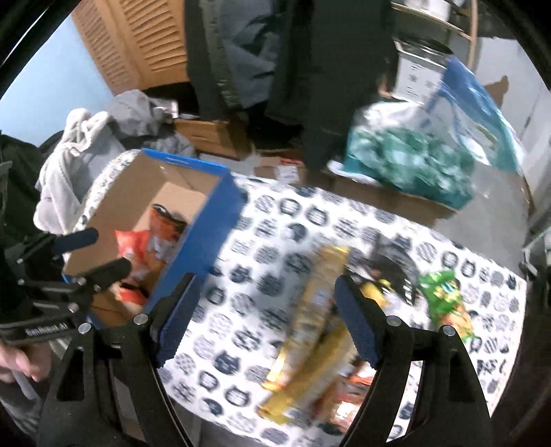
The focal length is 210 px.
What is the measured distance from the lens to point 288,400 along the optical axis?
0.183m

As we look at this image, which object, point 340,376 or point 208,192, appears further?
point 208,192

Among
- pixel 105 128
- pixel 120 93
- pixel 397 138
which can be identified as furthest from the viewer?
pixel 120 93

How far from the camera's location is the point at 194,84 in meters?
0.517

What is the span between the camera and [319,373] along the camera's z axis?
0.628 feet

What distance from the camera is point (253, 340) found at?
0.853ft

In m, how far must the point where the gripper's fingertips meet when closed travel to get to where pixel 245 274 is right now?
0.193

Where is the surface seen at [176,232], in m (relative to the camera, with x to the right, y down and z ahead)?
(-0.140, 0.016, 0.312)

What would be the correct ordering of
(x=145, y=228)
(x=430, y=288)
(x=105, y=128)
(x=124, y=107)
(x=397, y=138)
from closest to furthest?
1. (x=430, y=288)
2. (x=397, y=138)
3. (x=145, y=228)
4. (x=105, y=128)
5. (x=124, y=107)

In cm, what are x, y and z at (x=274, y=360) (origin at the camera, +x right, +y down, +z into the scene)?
(1.1, 19.1, 25.0)

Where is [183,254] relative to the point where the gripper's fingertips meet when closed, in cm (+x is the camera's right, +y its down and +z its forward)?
(-10.5, 0.3, 12.1)

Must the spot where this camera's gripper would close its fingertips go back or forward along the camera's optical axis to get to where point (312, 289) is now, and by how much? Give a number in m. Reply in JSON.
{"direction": "forward", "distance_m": 0.135}

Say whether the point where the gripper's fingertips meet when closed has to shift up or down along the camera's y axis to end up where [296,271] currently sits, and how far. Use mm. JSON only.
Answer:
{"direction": "down", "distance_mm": 34}

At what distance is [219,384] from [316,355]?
14.6 centimetres

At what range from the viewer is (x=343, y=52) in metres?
0.259

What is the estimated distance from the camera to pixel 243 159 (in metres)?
0.932

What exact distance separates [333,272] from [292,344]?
110 mm

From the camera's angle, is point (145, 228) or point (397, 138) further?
point (145, 228)

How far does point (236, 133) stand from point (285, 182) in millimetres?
307

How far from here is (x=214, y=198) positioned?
0.279 meters

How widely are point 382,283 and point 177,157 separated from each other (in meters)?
0.365

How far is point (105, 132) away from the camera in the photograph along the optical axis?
1.498 feet

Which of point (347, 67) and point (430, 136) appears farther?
point (430, 136)

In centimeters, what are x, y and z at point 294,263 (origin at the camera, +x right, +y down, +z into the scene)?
(4.0, 6.0, 30.4)

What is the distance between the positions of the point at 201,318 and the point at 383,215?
33.6 cm

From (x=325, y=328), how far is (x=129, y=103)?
0.947 metres

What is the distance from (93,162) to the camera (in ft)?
1.503
